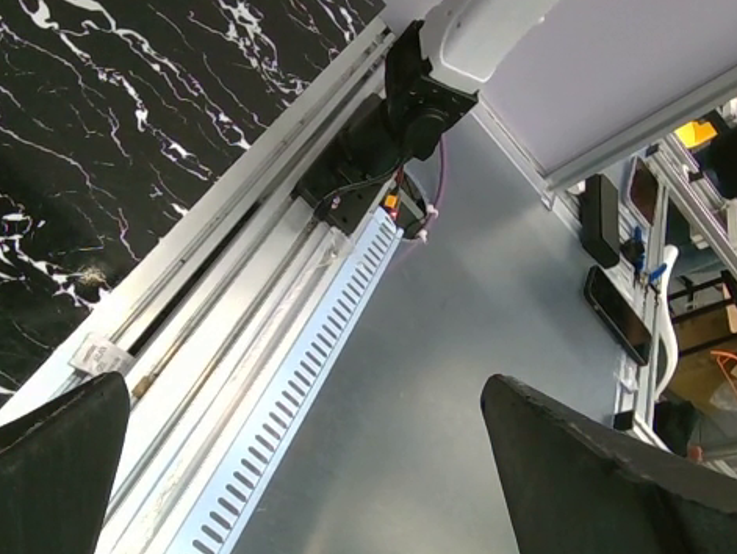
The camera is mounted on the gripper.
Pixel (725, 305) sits 209.6 centimeters from the camera.
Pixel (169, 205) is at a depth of 46.9 centimeters.
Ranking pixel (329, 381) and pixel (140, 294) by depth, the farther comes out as pixel (329, 381).
